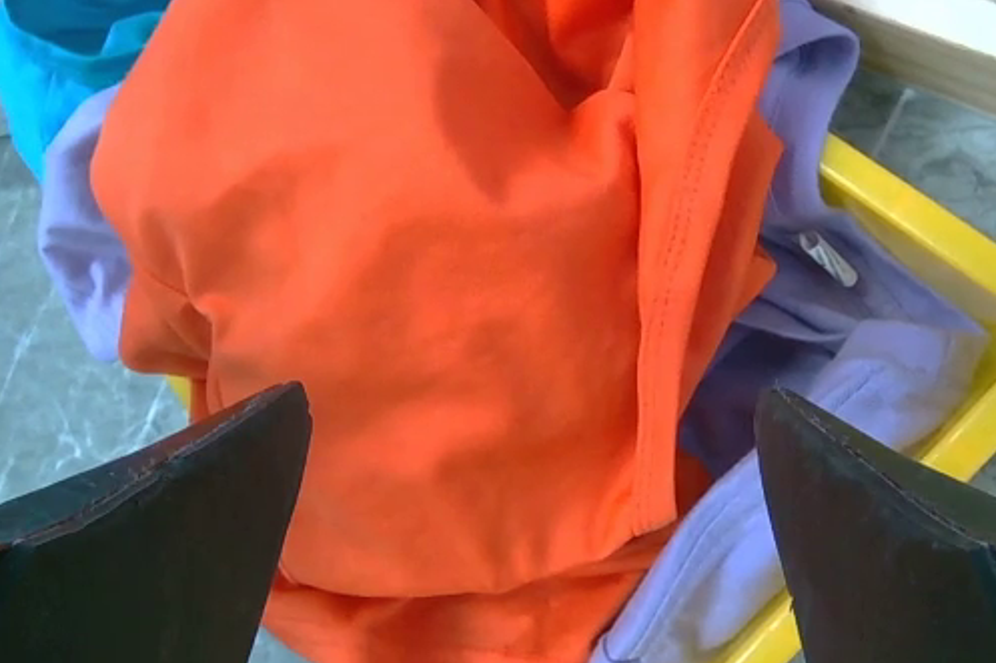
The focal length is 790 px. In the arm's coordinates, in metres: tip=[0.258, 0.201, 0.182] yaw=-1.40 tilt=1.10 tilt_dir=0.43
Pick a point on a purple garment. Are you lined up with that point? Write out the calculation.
Purple garment: pixel (83, 251)
Where the gripper would land, going straight down: (729, 421)
Offset right in the image: about -0.275 m
Offset up in the image: about 0.077 m
Image right, in the arm's axes = (cos(yaw), sin(yaw)) = (cos(-1.40), sin(-1.40)) = (0.170, -0.985)
Image up, in the arm's axes = (-sin(yaw), cos(yaw)) = (0.985, 0.170)
Move = offset right * image right + offset up * image up = -0.275 * (0.170, -0.985) + 0.077 * (0.985, 0.170) = (0.029, 0.284) m
Target = tip + move = (0.258, 0.201) + (0.029, 0.284) = (0.287, 0.485) m
Distance to move = sqrt(0.029^2 + 0.284^2) = 0.285 m
Lined up (within 0.02 m)? 0.285 >= 0.02, so no
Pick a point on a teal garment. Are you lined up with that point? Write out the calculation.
Teal garment: pixel (83, 7)
Where the gripper would land, going straight down: (729, 421)
Offset right in the image: about -0.258 m
Offset up in the image: about 0.181 m
Image right, in the arm's axes = (cos(yaw), sin(yaw)) = (cos(-1.40), sin(-1.40)) = (0.170, -0.985)
Image up, in the arm's axes = (-sin(yaw), cos(yaw)) = (0.985, 0.170)
Move = offset right * image right + offset up * image up = -0.258 * (0.170, -0.985) + 0.181 * (0.985, 0.170) = (0.134, 0.285) m
Target = tip + move = (0.258, 0.201) + (0.134, 0.285) = (0.392, 0.486) m
Distance to move = sqrt(0.134^2 + 0.285^2) = 0.315 m
Lined up (within 0.02 m)? 0.315 >= 0.02, so no
